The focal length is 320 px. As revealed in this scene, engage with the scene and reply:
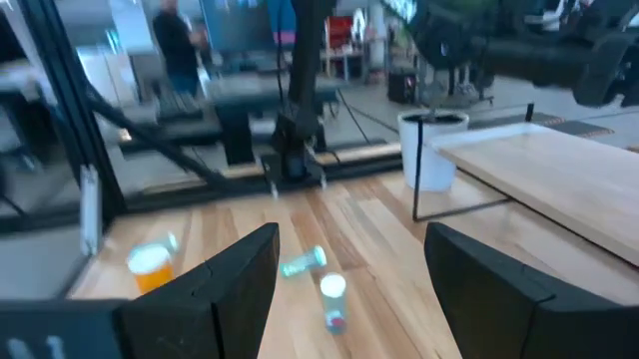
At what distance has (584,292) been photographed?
2.42 inches

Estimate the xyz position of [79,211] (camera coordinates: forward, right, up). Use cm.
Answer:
(62.0, -47.5, -5.9)

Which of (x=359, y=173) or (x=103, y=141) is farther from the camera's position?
(x=359, y=173)

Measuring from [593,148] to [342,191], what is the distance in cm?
41.1

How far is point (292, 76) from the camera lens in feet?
1.955

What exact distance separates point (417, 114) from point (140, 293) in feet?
1.937

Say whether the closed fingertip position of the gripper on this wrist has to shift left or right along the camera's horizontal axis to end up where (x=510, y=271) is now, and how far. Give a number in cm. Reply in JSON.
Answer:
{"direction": "right", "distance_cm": 3.0}

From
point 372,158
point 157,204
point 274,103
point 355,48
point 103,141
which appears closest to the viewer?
point 103,141

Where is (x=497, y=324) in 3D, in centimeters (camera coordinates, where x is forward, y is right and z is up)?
(6.8, 3.7, -3.1)

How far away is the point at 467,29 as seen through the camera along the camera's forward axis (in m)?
0.366

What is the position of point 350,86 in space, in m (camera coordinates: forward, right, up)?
(4.686, 0.400, 1.387)

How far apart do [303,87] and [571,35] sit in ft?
1.305

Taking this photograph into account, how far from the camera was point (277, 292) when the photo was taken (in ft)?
1.376

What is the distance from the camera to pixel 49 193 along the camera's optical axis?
2798mm

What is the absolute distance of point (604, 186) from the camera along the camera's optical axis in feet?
1.039

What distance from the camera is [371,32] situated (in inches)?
173.14

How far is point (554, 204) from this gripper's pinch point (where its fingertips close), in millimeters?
273

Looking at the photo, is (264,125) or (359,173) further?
(264,125)

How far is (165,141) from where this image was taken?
60.8 centimetres

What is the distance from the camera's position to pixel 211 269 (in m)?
0.070

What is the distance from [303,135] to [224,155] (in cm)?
49.8

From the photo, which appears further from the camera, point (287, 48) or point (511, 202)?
point (287, 48)

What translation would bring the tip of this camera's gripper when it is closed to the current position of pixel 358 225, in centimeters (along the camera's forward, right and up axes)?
(44.6, 5.0, -5.8)

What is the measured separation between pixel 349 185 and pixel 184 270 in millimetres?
371

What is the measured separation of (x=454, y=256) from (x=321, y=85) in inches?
42.25

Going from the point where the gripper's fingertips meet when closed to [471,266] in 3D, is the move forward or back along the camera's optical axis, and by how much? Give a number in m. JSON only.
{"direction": "back", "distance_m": 0.032}

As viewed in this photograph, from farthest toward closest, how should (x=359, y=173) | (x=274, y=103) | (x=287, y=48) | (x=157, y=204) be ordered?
(x=274, y=103) > (x=287, y=48) > (x=359, y=173) > (x=157, y=204)
